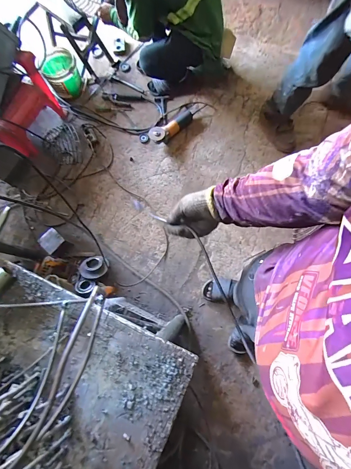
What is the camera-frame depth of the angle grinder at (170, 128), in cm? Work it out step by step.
Edges: (149, 139), (193, 116)
Physical size parallel to the image plane ≈ 27.2 cm
Size in pixels = sqrt((193 - 149)^2 + (139 - 116)^2) = 50 px
Focal length ≈ 260 px
Distance from the camera = focal length * physical size / size in pixels = 260 * 27.2 / 50 = 141.4 cm
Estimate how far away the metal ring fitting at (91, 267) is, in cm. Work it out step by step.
Edges: (78, 268), (108, 268)
Physical size parallel to the image plane ≈ 14.8 cm
Size in pixels = 108 - 78 = 30 px
Distance from the camera = focal length * physical size / size in pixels = 260 * 14.8 / 30 = 128.3 cm
